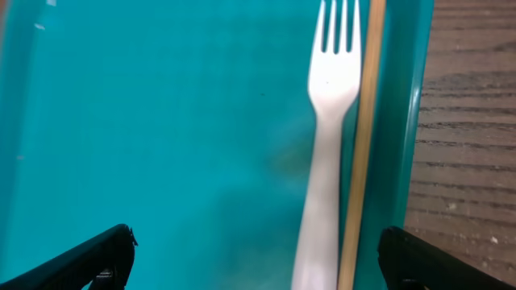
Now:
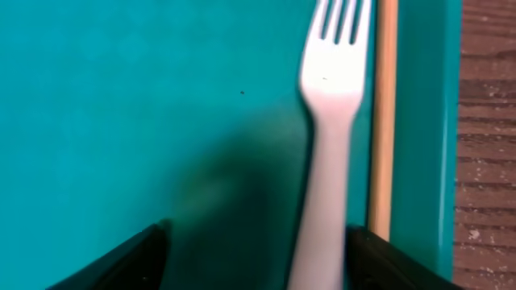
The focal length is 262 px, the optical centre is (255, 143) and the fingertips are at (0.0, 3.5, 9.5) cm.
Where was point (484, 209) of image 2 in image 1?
[463, 187]
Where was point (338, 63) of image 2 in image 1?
[337, 68]
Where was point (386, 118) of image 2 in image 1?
[366, 110]
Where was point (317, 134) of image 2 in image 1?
[319, 127]
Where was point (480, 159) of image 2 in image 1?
[465, 144]
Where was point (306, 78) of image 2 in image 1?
[312, 85]
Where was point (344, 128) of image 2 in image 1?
[338, 121]
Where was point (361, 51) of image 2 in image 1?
[357, 56]
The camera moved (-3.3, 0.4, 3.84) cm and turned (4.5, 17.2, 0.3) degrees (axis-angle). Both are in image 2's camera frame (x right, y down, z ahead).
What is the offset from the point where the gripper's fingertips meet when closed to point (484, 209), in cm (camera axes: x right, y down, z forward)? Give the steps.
Match in image 1: (463, 187)
Lens distortion: small
Without the rotation = (463, 187) rotated by (-4.5, -17.2, -0.3) degrees = (359, 199)
Shift in x = 359 - 484 = -125 px
Pixels from centre = 359 - 255 = 104 px
Depth = (focal length · move right - pixels from centre · move ahead) / shift = (262 · (-3.3) - 104 · 3.84) / (-125) = (-864.6 - 399.36) / (-125) = -1263.96 / (-125) = 10.1 cm
Right of the camera = (x - centre x) · depth / focal length = (484 - 255) · 10.1 / 262 = 8.8 cm
Down from the camera = (y - centre y) · depth / focal length = (209 - 143) · 10.1 / 262 = 2.5 cm
From the fingertips = (right, down, depth) - fingertips = (8.8, 2.5, 10.1) - (0.0, 3.5, 9.5) = (8.8, -1.0, 0.6) cm
Would the fingertips close on that exact spot? no
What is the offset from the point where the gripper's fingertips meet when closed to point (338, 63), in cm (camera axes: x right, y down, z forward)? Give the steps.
Match in image 1: (337, 68)
Lens distortion: small
Without the rotation = (337, 68) rotated by (-4.5, -17.2, -0.3) degrees = (255, 93)
Shift in x = 255 - 338 = -83 px
Pixels from centre = 255 - 255 = 0 px
Depth = (focal length · move right - pixels from centre · move ahead) / shift = (262 · (-3.3) - 0 · 3.84) / (-83) = (-864.6 - 0) / (-83) = -864.6 / (-83) = 10.4 cm
Right of the camera = (x - centre x) · depth / focal length = (338 - 255) · 10.4 / 262 = 3.3 cm
Down from the camera = (y - centre y) · depth / focal length = (63 - 143) · 10.4 / 262 = -3.2 cm
From the fingertips = (right, down, depth) - fingertips = (3.3, -3.2, 10.4) - (0.0, 3.5, 9.5) = (3.3, -6.7, 0.9) cm
Would the fingertips close on that exact spot? no
